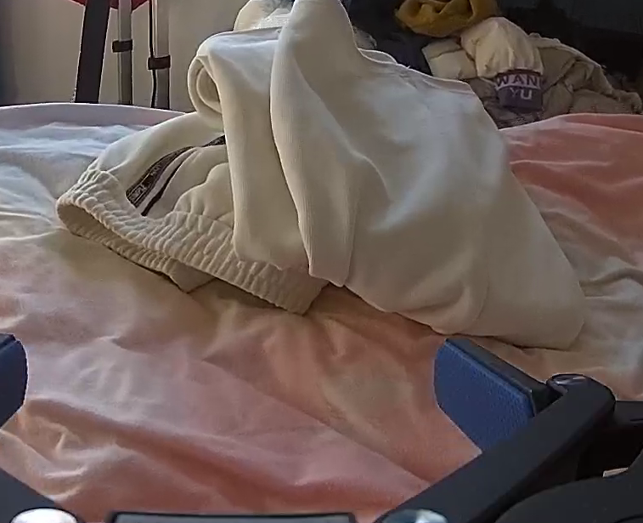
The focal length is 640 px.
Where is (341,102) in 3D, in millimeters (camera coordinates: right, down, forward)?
(18, -132, 520)

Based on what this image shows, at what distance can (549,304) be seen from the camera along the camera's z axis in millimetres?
459

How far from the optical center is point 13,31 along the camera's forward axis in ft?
5.033

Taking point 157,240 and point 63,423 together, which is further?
point 157,240

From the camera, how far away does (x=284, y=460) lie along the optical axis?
0.336 meters

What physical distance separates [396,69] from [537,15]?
1009mm

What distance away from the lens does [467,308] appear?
0.429m

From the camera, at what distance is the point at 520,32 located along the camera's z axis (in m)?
1.194

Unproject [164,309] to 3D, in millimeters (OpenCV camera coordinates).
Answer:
(-109, 35, 435)

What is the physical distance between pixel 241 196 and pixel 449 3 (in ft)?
3.206

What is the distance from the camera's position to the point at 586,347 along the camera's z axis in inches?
18.24

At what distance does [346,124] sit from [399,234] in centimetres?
12.0

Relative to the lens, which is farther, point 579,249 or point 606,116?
point 606,116

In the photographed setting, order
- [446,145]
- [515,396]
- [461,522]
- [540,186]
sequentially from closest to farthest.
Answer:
[461,522], [515,396], [446,145], [540,186]

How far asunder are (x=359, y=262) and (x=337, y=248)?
0.063 feet

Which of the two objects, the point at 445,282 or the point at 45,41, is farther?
the point at 45,41

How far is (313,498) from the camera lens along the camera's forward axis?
0.320 m

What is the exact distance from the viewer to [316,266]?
0.421 meters

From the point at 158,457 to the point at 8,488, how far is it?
27.0 centimetres

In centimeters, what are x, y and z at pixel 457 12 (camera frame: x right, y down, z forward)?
(29.4, -50.6, 122.8)

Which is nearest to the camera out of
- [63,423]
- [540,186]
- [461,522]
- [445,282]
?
[461,522]

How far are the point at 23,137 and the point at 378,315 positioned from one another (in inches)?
15.88

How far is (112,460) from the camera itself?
1.009ft
